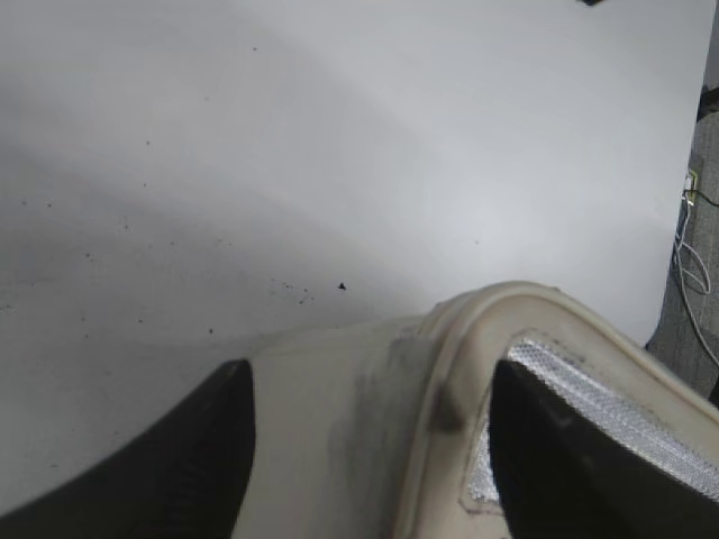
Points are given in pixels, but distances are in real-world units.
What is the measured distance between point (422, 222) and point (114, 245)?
15.9 centimetres

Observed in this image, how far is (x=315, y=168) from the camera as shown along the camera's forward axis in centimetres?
28.6

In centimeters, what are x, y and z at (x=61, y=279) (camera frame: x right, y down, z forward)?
(-12.2, 1.1, 22.7)

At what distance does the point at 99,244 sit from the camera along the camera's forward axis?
236 millimetres

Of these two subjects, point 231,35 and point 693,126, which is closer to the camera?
point 231,35

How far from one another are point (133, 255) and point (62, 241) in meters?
0.027

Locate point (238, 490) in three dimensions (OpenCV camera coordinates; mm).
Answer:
(-23, 46, 107)

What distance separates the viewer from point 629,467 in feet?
0.256

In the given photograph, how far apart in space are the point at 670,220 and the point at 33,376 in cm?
40.9

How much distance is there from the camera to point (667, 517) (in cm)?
6.6

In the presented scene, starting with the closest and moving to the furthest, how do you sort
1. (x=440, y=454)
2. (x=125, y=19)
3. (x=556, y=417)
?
(x=556, y=417), (x=440, y=454), (x=125, y=19)

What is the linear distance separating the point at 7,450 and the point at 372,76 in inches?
9.66

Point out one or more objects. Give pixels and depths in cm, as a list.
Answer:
- table [305,292]: 27.2 cm

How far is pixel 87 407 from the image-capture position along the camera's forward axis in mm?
223

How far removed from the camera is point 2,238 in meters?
0.221

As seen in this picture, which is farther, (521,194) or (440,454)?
(521,194)

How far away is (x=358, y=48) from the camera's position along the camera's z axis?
0.312 meters

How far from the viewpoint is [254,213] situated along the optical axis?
0.268m
